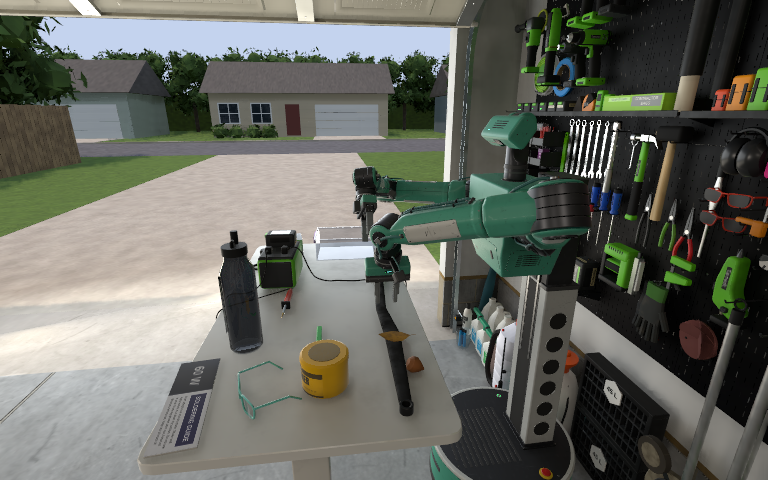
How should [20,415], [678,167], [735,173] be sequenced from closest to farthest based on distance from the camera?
[735,173] < [678,167] < [20,415]

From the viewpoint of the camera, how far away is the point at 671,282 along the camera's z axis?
1.299 m

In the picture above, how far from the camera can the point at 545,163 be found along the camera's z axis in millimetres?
1938

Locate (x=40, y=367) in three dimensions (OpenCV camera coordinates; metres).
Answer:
(-2.214, 0.822, 2.459)

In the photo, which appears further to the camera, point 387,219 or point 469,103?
point 469,103

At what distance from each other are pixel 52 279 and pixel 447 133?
159.32 inches

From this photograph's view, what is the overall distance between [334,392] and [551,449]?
1.158 metres

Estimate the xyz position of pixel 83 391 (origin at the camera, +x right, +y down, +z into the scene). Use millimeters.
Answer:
(-1768, 891, 2245)

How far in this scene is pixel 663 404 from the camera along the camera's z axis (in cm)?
144.4

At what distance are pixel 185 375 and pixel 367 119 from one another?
90.239 ft

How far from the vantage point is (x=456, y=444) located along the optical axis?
5.084 ft

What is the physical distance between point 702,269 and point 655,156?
0.436m

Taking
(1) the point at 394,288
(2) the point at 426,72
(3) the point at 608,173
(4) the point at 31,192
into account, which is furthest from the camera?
(2) the point at 426,72

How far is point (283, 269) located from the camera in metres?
1.319

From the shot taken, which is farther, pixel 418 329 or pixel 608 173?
pixel 608 173

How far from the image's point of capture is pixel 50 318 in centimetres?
304.9

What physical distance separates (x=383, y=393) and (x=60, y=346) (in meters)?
2.947

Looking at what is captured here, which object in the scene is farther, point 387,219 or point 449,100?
point 449,100

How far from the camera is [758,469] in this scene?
3.685 ft

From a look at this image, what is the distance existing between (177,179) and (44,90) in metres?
7.696

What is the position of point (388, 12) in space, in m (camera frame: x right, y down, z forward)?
(0.024, -1.209, 2.028)

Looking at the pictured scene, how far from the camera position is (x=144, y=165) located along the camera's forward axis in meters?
12.078

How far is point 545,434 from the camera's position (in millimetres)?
1527
